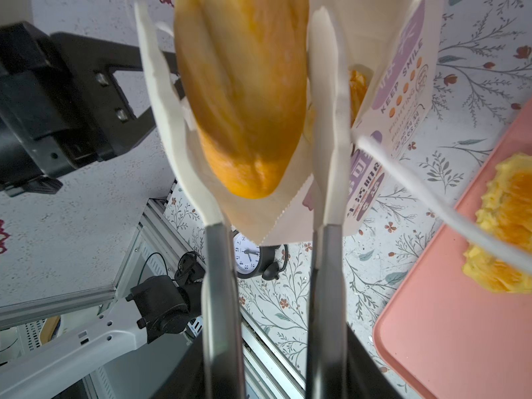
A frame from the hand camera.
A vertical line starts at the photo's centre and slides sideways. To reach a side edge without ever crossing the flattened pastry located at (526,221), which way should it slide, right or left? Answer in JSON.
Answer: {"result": "left"}
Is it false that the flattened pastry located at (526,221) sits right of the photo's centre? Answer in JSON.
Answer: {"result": "no"}
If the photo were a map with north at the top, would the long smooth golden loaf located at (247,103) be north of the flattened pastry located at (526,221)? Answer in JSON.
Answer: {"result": "yes"}
